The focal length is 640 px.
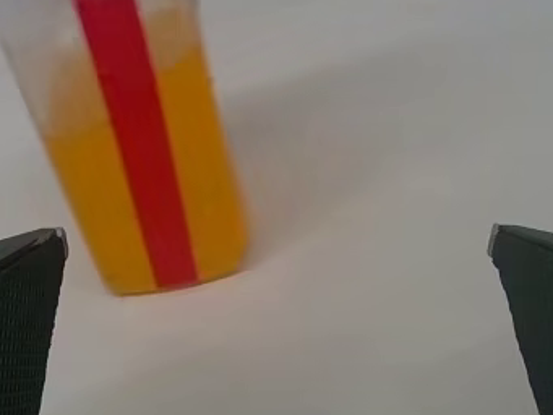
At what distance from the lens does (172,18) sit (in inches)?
5.67

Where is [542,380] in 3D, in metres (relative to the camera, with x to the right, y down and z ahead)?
(0.037, 0.024, 0.091)

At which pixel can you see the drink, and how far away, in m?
(146,177), 0.161 m

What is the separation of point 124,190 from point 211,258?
3.4 cm

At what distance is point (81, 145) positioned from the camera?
0.153m

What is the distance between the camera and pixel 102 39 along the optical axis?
0.458 feet

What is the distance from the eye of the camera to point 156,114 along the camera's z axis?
6.00 inches

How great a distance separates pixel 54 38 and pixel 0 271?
80 millimetres

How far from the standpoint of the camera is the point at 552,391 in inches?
3.47

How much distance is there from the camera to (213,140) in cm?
16.3

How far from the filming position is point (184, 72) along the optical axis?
15.1cm

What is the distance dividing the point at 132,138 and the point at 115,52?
2.2 cm

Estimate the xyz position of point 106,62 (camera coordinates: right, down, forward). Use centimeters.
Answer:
(-3.9, -3.3, 14.3)

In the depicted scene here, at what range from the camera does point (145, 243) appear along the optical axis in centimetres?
17.2
